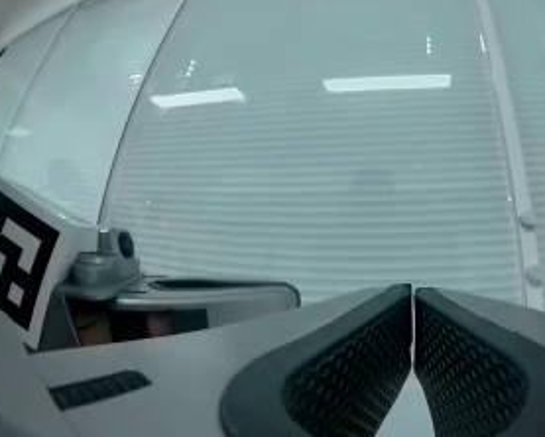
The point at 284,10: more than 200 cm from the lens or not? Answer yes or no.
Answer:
No
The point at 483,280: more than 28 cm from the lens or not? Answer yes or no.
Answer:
Yes
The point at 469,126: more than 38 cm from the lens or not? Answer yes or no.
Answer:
Yes
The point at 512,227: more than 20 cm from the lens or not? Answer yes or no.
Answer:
Yes
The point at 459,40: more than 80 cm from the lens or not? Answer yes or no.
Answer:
No
